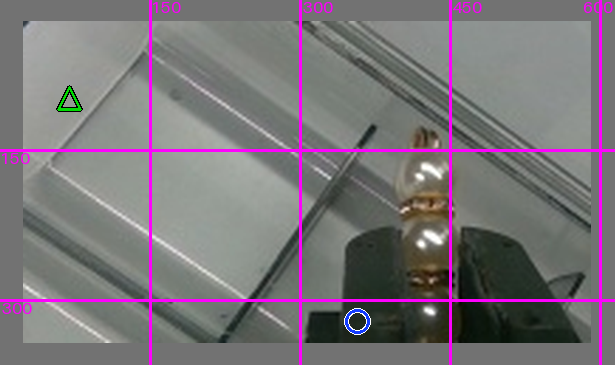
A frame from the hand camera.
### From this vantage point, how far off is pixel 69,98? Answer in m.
Approx. 0.153 m.

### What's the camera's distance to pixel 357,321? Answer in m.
Approx. 0.074 m.

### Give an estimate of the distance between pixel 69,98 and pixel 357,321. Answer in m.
Approx. 0.106 m.

